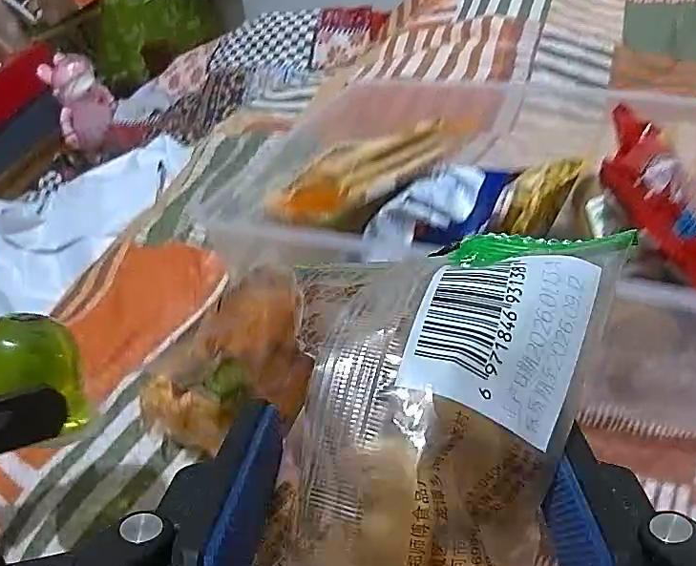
(1) Point (x=198, y=247): more than 80cm from the lens or not? Answer yes or no.
Solution: No.
(2) Between point (x=298, y=540) and point (x=266, y=218), which is at greater depth?
Solution: Point (x=266, y=218).
(3) Does point (x=460, y=559) fall at a range of less than 10cm from the camera? Answer yes or no.
Solution: Yes.
(4) Need the camera-distance difference: point (x=93, y=322) minus point (x=516, y=360).
Solution: 28.8cm.
(5) depth from camera for point (x=473, y=344)
Solution: 9.3cm.
